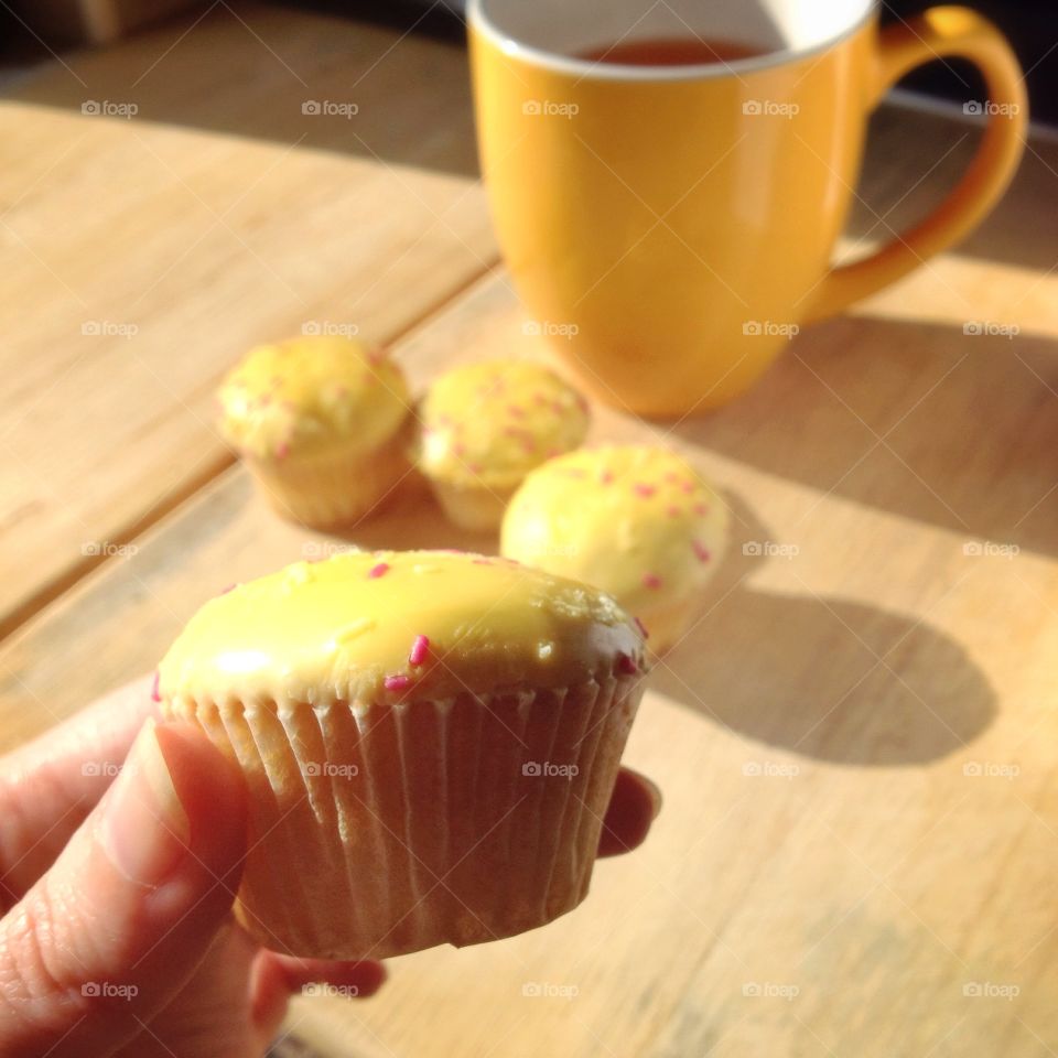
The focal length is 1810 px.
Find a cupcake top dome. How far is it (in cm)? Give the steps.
Position in the image: (398, 630)
Endpoints: (173, 644), (629, 621)
Apparent size = √((629 − 173)² + (644 − 621)²) = 457 px
True size ≈ 4.2 cm
Distance from the camera = focal length × true size ÷ apparent size = 1810 × 4.2 ÷ 457 = 16.6 cm
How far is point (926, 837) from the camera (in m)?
0.208
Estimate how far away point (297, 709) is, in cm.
16.6
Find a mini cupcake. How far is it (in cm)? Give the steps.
Position in the image: (412, 743)
Endpoints: (164, 713), (624, 743)
Apparent size = √((624 − 164)² + (743 − 713)²) = 461 px
True size ≈ 4.4 cm
Distance from the camera = focal length × true size ÷ apparent size = 1810 × 4.4 ÷ 461 = 17.3 cm
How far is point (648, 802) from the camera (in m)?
0.207
